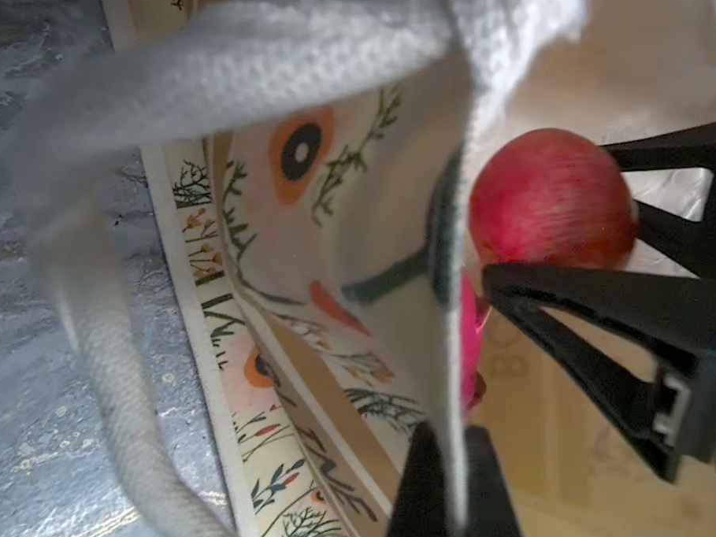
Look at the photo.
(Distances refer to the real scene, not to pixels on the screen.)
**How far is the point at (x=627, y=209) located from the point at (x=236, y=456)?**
9.9 inches

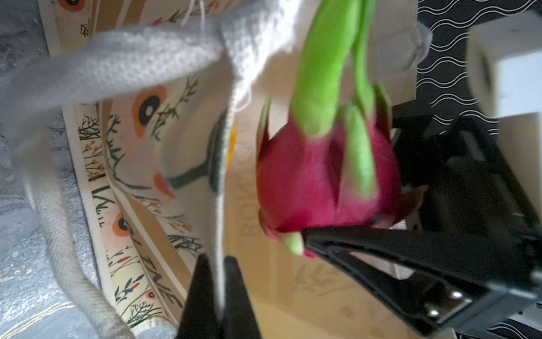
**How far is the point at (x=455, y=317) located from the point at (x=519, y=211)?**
2.1 inches

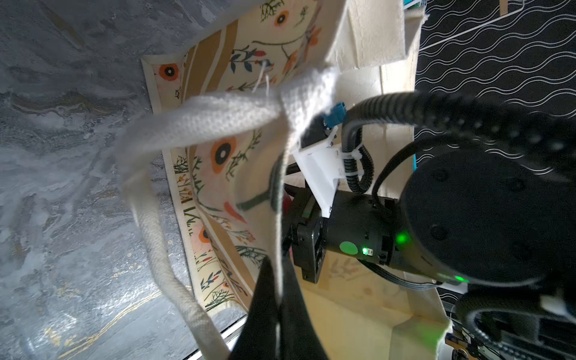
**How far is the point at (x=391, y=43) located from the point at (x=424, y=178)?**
4.1 inches

